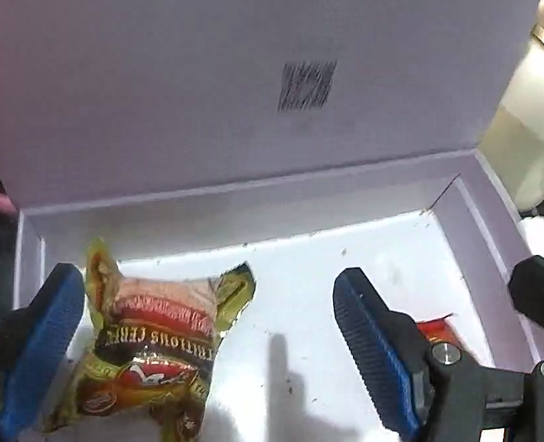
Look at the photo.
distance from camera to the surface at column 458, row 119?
Around 16.3 centimetres.
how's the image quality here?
Somewhat soft and low-res
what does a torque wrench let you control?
How tightly a fastener is turned
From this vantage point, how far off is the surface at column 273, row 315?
19.2 centimetres or so.
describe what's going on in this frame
The camera looks down into an open pale purple box with a white bottom. A crinkly red and gold wrapped item sits on the left, and something red is partly hidden behind the dark gripper finger on the right. The gripper's fingers reach in from both sides.
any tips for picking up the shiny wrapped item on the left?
Grip it gently around the middle, since the wrapper looks soft and crinkly and could slip or tear.
